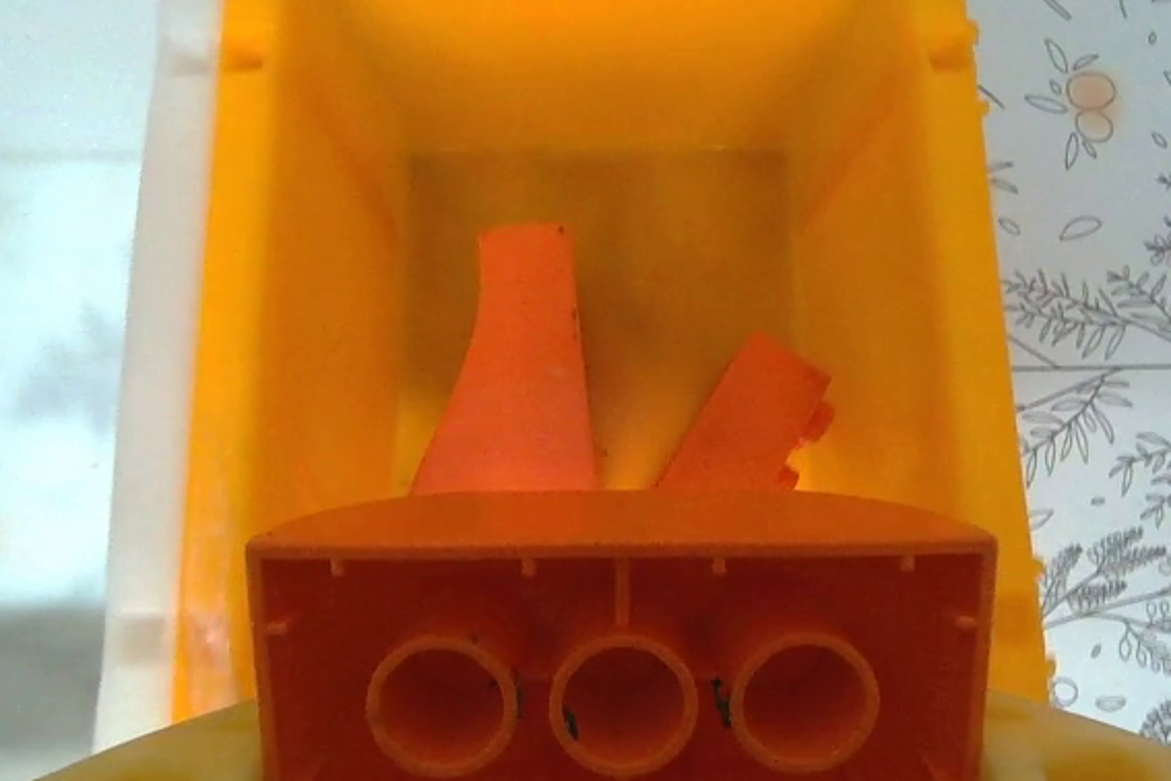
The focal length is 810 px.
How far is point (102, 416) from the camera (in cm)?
19.2
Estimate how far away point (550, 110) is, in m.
0.188
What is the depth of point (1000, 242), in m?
0.206
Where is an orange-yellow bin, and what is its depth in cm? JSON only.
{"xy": [736, 100], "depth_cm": 18.9}
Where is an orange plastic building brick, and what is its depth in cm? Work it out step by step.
Pixel: (575, 684)
Edges: (258, 689), (983, 682)
Span in pixels = √((983 - 258)² + (689 - 682)²) = 725 px
True span ≈ 6.2 cm
Distance = focal length · true span / span in pixels = 810 · 6.2 / 725 = 6.9 cm
